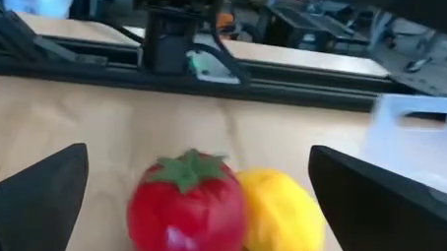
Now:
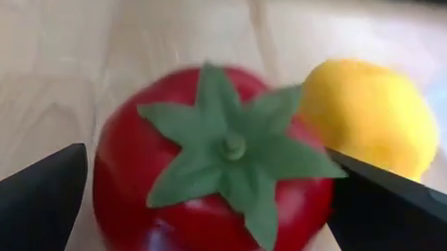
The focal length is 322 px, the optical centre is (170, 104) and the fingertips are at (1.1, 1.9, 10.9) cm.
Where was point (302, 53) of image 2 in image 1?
[264, 152]
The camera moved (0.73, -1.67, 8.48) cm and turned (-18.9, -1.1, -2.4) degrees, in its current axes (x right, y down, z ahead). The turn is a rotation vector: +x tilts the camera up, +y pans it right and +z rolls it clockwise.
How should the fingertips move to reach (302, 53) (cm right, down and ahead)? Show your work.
Same point in image 1: (264, 152)
Lens distortion: small
Corrected for the turn = (264, 152) rotated by (18.9, 1.1, 2.4) degrees = (271, 49)
Disparity in x = 271 - 302 = -31 px
Pixels from centre = 271 - 170 = 101 px
Depth = (focal length · move right - pixels from centre · move ahead) / disparity = (322 · 0.73 - 101 · 8.48) / (-31) = (235.06 - 856.48) / (-31) = -621.42 / (-31) = 20.0 cm
Right of the camera = (x - centre x) · depth / focal length = (302 - 170) · 20.0 / 322 = 8.2 cm
Down from the camera = (y - centre y) · depth / focal length = (53 - 104) · 20.0 / 322 = -3.2 cm
From the fingertips = (right, down, depth) - fingertips = (8.2, -3.2, 20.0) - (1.1, 1.9, 10.9) = (7.1, -5.1, 9.1) cm
Would the fingertips close on that exact spot? no
